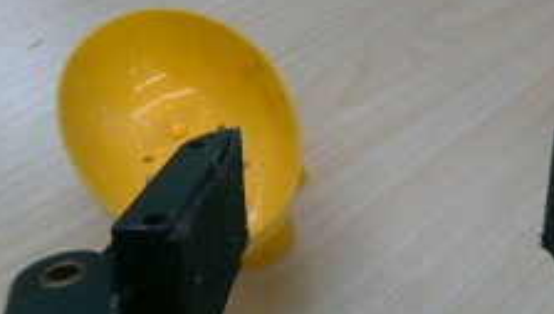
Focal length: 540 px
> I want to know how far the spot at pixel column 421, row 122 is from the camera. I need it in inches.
About 10.3 in.
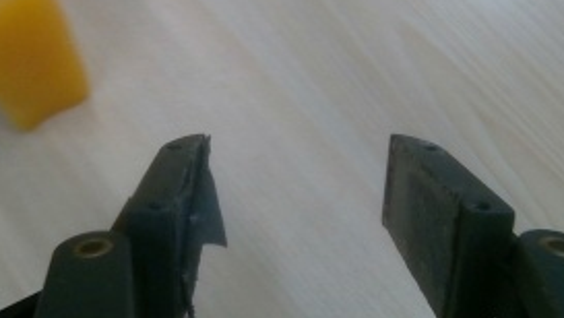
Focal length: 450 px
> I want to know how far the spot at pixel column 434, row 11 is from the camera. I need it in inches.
About 8.2 in.
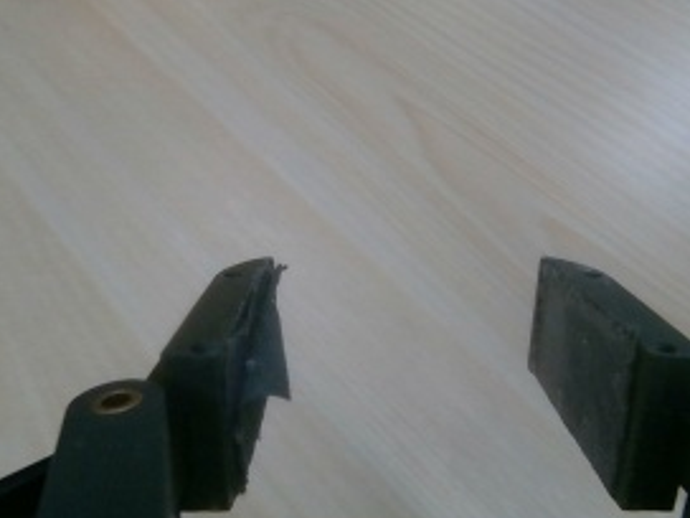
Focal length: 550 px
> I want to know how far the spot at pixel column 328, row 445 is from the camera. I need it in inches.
About 6.9 in.
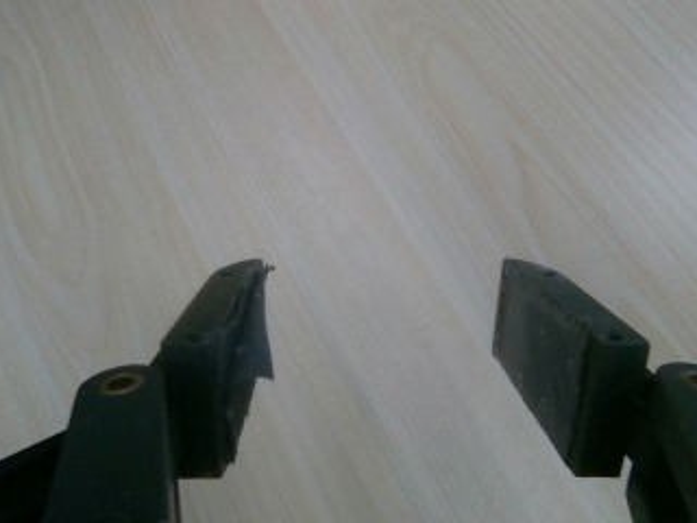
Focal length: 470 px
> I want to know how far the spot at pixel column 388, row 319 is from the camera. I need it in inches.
About 7.6 in.
